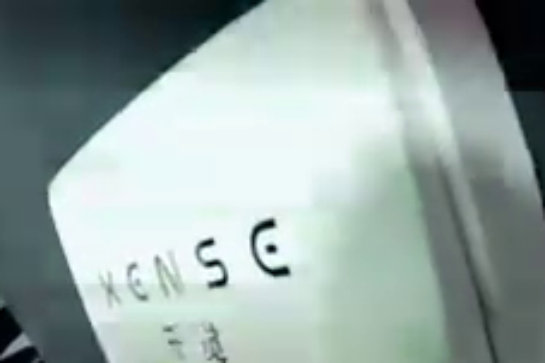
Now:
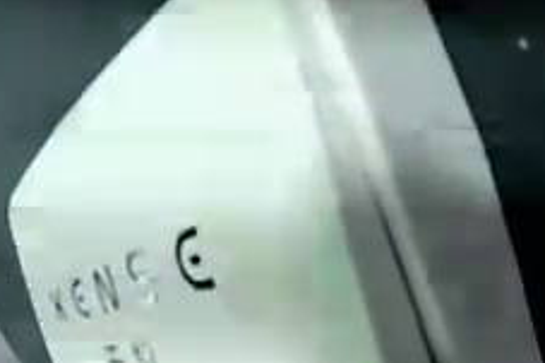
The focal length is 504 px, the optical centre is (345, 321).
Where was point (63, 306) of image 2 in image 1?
[116, 289]
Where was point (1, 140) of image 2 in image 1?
[30, 130]
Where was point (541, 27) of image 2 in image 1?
out of view
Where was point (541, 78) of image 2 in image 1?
out of view
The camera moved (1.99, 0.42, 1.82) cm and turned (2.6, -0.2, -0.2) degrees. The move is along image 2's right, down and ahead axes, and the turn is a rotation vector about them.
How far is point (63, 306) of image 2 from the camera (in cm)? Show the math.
In image 1: (116, 289)
Lens distortion: too large to triangulate
Depth ≈ 17.2 cm
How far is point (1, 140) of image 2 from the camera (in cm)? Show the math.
In image 1: (30, 130)
Lens distortion: too large to triangulate
Depth ≈ 27.9 cm
